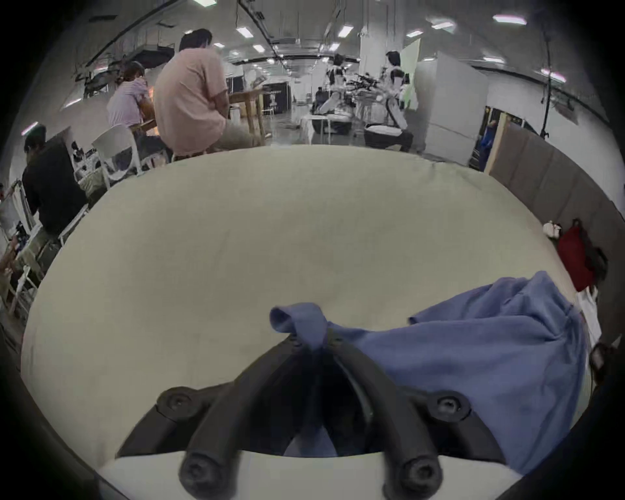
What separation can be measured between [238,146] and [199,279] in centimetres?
117.2

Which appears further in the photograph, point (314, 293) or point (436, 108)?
point (436, 108)

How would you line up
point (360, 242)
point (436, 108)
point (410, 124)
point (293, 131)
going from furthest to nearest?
point (293, 131)
point (410, 124)
point (436, 108)
point (360, 242)

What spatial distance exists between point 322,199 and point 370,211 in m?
0.091

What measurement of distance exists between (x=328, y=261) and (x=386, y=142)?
2628mm

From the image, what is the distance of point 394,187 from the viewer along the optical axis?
0.385 meters

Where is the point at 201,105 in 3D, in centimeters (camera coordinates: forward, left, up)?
(67.9, 60.6, 78.8)

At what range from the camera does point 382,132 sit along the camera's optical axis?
2.077 meters

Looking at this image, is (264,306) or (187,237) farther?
(187,237)

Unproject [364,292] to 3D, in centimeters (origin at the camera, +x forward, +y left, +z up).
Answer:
(19.9, -5.7, -4.7)

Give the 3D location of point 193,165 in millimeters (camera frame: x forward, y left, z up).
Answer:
(512, 415, 296)

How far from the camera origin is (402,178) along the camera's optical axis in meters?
0.431

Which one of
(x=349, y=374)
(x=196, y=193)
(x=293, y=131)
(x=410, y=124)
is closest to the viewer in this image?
(x=349, y=374)

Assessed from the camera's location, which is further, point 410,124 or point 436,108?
point 410,124

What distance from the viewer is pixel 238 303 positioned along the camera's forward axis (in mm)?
184

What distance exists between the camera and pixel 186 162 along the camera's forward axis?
1.795 ft

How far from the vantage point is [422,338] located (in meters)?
0.136

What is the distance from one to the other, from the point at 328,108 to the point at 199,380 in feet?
12.058

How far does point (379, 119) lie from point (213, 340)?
11.060 ft

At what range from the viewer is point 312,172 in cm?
42.4

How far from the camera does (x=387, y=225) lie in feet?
0.933

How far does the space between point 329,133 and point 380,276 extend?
338.1cm

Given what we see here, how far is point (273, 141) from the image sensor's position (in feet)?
8.142
